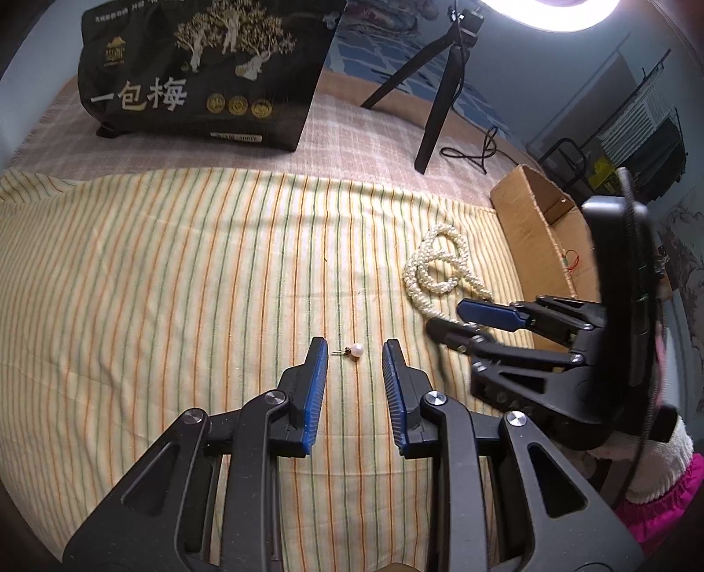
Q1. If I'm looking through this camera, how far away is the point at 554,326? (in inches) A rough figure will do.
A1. 6 in

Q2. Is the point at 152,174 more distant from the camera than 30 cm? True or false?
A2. false

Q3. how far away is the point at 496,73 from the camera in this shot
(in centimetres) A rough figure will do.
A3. 116 cm

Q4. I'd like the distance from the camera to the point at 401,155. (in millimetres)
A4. 281 mm

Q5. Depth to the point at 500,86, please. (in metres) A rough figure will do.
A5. 1.24 m

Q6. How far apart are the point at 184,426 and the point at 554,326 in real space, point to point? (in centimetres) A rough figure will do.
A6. 21 cm

